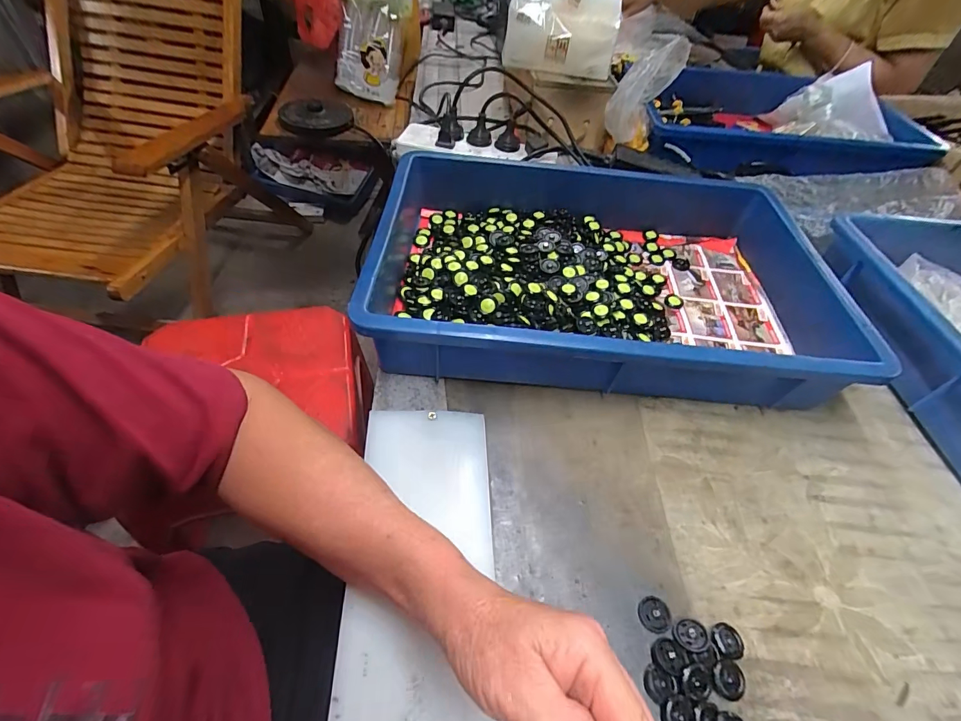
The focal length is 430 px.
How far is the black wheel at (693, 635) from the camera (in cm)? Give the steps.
Endpoints: (673, 635), (708, 635)
Real size ≈ 2.2 cm
Apparent size = 708 − 673 = 35 px
Distance from the camera = focal length × real size ÷ apparent size = 430 × 2.2 ÷ 35 = 27.0 cm
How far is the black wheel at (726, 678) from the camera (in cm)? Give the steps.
Endpoints: (729, 659), (729, 701)
Real size ≈ 2.4 cm
Apparent size = 701 − 659 = 42 px
Distance from the camera = focal length × real size ÷ apparent size = 430 × 2.4 ÷ 42 = 24.6 cm
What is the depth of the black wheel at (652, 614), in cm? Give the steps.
Endpoints: (654, 596), (654, 633)
Real size ≈ 2.4 cm
Apparent size = 633 − 596 = 37 px
Distance from the camera = focal length × real size ÷ apparent size = 430 × 2.4 ÷ 37 = 27.9 cm
